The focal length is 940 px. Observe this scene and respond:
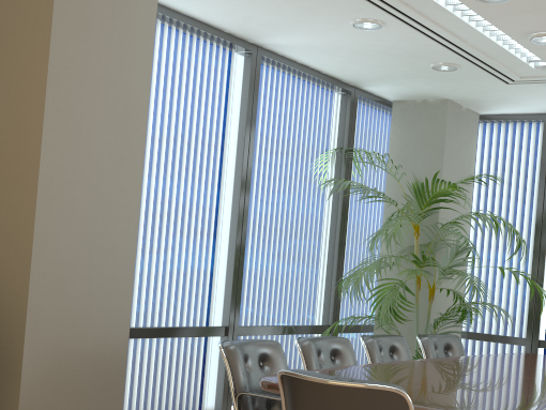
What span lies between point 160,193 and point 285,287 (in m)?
1.93

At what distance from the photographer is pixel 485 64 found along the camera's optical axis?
7.59m

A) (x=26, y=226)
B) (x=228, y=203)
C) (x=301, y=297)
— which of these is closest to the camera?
(x=26, y=226)

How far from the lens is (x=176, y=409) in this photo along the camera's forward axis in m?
7.10

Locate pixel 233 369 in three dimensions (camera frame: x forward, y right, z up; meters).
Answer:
(5.03, -0.21, -0.89)

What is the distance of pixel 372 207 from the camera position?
9666 mm

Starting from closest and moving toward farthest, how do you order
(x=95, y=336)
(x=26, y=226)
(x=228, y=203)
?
(x=26, y=226) < (x=95, y=336) < (x=228, y=203)

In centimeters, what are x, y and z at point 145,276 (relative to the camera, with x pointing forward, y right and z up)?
(678, -92, -52)

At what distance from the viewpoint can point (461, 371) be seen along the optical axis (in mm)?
5630

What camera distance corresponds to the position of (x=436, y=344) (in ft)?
24.3

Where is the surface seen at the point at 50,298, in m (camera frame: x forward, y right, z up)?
(5.03, -1.19, -0.50)

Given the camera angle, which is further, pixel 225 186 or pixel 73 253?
pixel 225 186

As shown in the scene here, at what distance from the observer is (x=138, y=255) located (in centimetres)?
672

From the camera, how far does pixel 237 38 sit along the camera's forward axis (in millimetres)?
7418

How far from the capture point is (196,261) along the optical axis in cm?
726

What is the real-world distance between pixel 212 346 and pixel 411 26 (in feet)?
9.58

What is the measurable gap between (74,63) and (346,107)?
165 inches

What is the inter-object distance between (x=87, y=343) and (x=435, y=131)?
16.3 feet

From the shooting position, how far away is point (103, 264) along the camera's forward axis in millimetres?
5353

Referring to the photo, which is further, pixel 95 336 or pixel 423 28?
pixel 423 28

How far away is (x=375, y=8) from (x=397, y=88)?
106 inches

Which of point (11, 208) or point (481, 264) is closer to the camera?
point (11, 208)

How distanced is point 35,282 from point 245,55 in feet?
10.8
